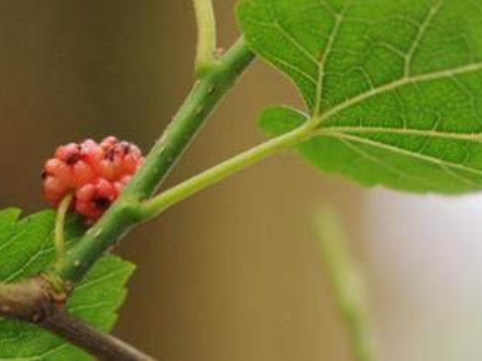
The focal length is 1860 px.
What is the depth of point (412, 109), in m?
0.210
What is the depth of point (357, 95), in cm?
21.1
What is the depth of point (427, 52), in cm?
20.1
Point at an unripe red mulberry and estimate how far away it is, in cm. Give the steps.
Pixel: (90, 174)
Opposite edges: (43, 192), (140, 155)
Apparent span = √((140 − 43)² + (192 − 155)²) = 104 px
Actual span ≈ 1.2 cm
Depth = focal length × actual span ÷ apparent span = 1860 × 1.2 ÷ 104 = 21.5 cm
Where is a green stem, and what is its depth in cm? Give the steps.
Pixel: (155, 164)
Opposite edges: (66, 280), (244, 42)
Apparent span = √((244 − 66)² + (280 − 42)²) = 297 px
Actual span ≈ 3.3 cm
Depth = focal length × actual span ÷ apparent span = 1860 × 3.3 ÷ 297 = 20.7 cm
